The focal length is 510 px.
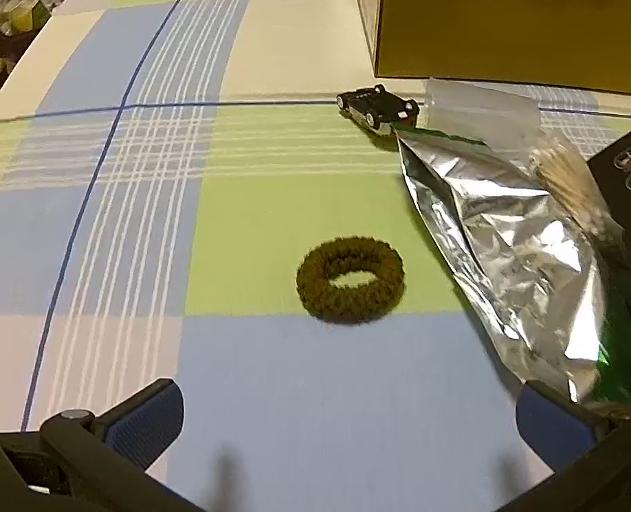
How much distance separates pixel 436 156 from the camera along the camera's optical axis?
0.250m

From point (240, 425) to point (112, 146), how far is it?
0.680 feet

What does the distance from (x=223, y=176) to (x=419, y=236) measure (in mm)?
119

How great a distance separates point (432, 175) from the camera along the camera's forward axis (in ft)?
0.809

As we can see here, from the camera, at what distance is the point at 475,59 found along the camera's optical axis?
0.343 metres

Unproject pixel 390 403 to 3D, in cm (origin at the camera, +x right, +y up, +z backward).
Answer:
(3.1, -6.2, -20.8)

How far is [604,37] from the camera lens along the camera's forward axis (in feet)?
1.046

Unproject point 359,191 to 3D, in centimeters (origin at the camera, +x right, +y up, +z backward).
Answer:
(2.5, 3.7, -28.9)

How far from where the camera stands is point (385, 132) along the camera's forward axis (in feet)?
0.985

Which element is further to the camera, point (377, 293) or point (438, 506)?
point (377, 293)

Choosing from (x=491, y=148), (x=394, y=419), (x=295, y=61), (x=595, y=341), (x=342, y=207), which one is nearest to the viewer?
(x=595, y=341)

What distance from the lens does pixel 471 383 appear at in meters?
0.213

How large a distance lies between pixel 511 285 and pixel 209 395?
0.138m

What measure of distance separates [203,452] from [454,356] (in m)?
0.117

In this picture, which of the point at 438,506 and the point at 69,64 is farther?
the point at 69,64

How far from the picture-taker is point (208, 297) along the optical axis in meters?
0.243

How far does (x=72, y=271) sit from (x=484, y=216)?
0.210 m

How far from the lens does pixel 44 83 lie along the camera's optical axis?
0.363 m

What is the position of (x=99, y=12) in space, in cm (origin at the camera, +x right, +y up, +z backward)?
(-21.8, 23.9, -43.6)

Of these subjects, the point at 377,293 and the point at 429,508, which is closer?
the point at 429,508

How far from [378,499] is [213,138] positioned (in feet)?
0.767

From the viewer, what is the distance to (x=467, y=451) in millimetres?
194

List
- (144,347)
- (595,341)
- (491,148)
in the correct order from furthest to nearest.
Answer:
(491,148) → (144,347) → (595,341)
